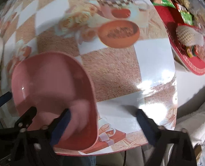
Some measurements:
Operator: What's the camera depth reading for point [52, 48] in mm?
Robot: ~107 mm
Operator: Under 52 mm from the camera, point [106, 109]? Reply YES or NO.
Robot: NO
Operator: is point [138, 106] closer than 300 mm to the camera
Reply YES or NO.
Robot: YES
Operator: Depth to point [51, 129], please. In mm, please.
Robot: ~61 mm
